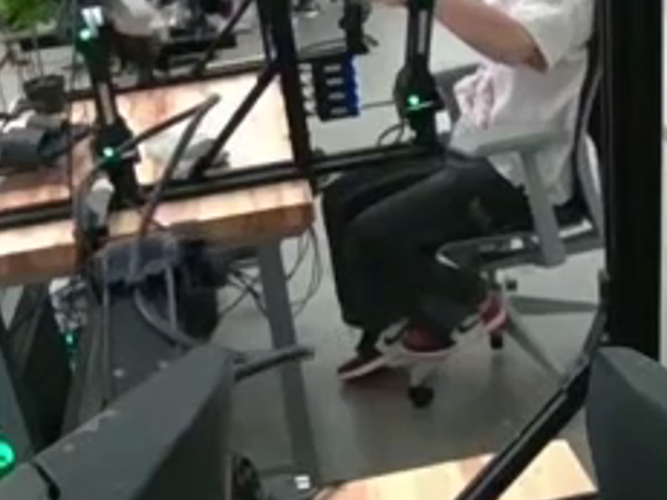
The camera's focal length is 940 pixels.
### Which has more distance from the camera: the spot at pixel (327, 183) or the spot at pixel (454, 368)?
Of the spot at pixel (454, 368) and the spot at pixel (327, 183), the camera is farther from the spot at pixel (454, 368).

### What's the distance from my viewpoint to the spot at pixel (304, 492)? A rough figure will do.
The range from the camera to the spot at pixel (304, 492) is 1.0 metres.

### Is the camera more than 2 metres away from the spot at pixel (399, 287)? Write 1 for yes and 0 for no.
1

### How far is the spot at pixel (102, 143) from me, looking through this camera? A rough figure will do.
The z-distance from the camera to the spot at pixel (102, 143) is 2.0 metres.

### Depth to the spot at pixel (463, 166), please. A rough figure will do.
The range from the camera to the spot at pixel (463, 166) is 2.3 metres.

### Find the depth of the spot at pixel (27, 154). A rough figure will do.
From the lens, the spot at pixel (27, 154) is about 2.1 metres away.

